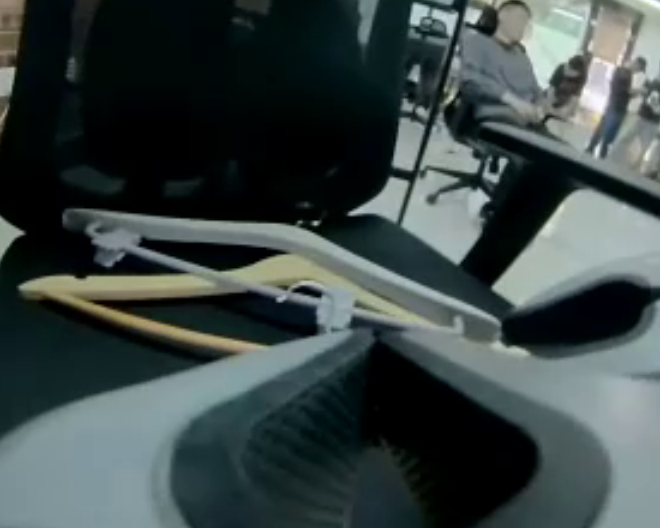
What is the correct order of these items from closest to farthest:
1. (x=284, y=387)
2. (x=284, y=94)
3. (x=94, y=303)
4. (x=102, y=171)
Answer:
(x=284, y=387) < (x=94, y=303) < (x=102, y=171) < (x=284, y=94)

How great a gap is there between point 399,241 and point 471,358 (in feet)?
1.24

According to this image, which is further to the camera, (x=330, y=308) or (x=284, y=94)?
(x=284, y=94)

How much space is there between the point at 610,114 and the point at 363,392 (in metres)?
4.83

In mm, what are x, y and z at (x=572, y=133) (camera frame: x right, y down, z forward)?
(2829, -1379, 3464)

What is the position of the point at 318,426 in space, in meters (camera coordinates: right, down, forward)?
(-0.003, 0.041, 0.092)

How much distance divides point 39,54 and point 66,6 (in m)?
0.05

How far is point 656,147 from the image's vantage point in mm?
3141

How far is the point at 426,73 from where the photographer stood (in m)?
2.73

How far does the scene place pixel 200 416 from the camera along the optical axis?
0.243 ft

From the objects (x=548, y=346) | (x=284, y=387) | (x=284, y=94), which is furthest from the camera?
(x=284, y=94)

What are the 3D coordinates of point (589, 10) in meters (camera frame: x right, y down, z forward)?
(3.528, -3.187, 3.312)

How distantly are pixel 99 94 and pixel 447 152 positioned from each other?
6.713 feet

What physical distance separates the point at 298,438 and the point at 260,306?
0.25 m

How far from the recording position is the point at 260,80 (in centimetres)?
34.5

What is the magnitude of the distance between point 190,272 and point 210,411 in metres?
0.26

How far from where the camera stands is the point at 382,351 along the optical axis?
10.9 cm

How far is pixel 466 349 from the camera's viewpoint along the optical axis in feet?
0.33

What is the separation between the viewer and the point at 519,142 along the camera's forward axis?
331 millimetres

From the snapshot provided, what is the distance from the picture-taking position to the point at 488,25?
1.53 m

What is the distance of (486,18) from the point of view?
153.0cm

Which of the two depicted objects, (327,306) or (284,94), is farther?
(284,94)

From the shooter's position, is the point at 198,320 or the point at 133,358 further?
the point at 198,320
